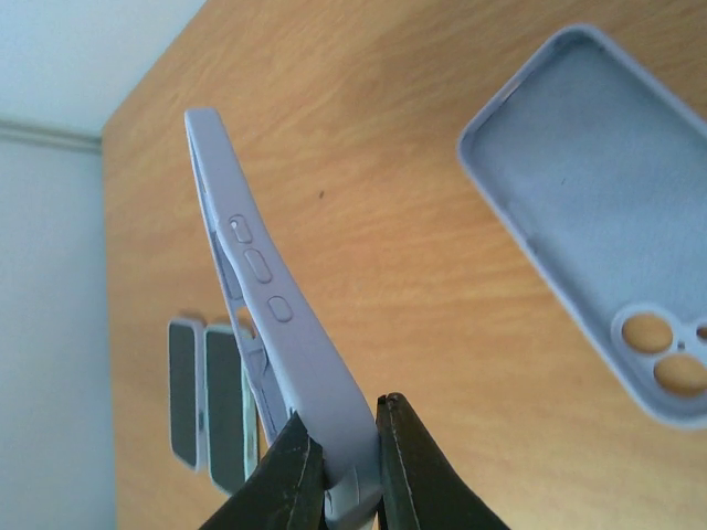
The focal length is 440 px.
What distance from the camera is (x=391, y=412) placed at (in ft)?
0.262

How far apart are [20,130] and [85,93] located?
0.169 m

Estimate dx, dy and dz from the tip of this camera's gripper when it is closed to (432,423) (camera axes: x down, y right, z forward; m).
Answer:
(0.056, 0.045, 0.145)

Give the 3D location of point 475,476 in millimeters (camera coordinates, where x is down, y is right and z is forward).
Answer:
(110, 64, 221)

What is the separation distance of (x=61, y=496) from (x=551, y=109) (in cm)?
85.5

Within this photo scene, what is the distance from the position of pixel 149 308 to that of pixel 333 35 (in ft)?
1.364

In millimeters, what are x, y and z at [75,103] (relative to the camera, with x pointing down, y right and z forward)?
(-233, -403, 630)

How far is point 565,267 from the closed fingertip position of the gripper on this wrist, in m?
0.132

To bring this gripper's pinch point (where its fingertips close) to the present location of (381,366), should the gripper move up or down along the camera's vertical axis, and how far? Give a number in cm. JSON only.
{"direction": "down", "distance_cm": 3.0}

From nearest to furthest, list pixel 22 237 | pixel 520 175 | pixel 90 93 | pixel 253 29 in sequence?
pixel 520 175 < pixel 253 29 < pixel 90 93 < pixel 22 237

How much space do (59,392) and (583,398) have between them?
778 mm

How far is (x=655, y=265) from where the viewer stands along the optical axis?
162mm

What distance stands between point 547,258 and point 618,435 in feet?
0.252

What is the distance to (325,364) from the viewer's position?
0.266ft

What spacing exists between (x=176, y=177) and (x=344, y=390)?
47.4 cm

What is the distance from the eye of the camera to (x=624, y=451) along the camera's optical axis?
0.173m

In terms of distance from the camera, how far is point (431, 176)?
241 mm

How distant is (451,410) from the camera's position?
0.759ft

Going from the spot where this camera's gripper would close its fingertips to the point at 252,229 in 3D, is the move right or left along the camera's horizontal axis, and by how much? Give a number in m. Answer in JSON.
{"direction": "left", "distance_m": 0.025}

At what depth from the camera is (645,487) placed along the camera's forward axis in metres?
0.167

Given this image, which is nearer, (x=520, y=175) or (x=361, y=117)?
(x=520, y=175)

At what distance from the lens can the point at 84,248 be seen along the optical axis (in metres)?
0.737

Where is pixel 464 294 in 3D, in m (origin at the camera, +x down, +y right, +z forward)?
(0.017, 0.059, 0.226)

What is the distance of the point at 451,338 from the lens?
0.231 meters

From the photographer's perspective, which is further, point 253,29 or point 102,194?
point 102,194

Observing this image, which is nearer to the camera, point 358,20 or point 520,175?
point 520,175

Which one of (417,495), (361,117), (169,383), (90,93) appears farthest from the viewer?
(90,93)
